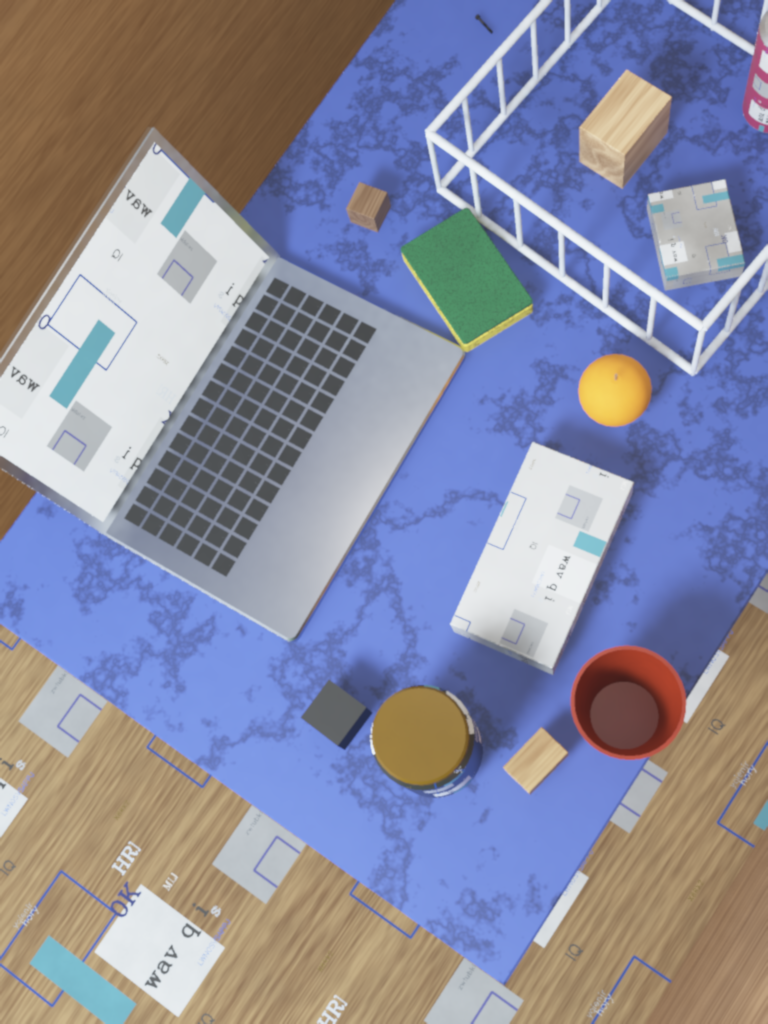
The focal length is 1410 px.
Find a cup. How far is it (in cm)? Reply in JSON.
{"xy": [628, 702], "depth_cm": 117.7}
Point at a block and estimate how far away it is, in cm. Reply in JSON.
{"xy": [536, 760], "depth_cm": 114.7}
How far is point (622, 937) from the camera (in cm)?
186.9
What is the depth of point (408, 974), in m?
1.89
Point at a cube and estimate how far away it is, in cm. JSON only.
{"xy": [368, 207], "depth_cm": 129.6}
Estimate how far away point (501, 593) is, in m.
1.18
